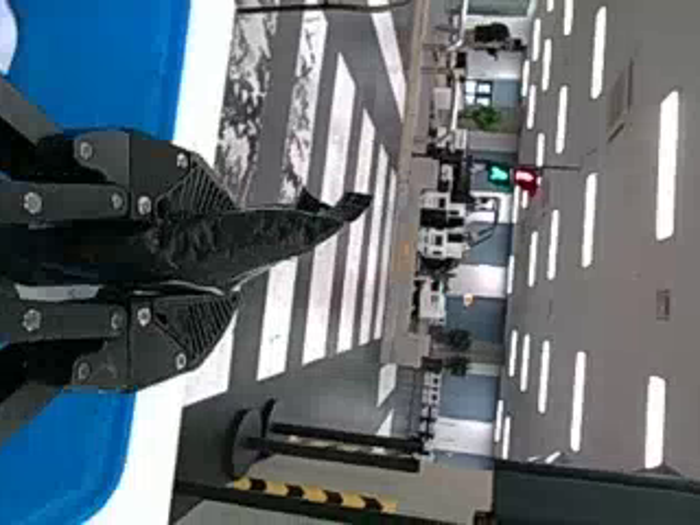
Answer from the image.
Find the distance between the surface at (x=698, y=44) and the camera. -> 11.1 ft
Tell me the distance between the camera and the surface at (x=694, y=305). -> 10.5 ft
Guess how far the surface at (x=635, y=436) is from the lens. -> 13.2 ft
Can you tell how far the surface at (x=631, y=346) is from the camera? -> 14.0 ft
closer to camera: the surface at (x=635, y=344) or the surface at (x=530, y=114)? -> the surface at (x=635, y=344)
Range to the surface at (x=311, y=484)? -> 7.5 ft
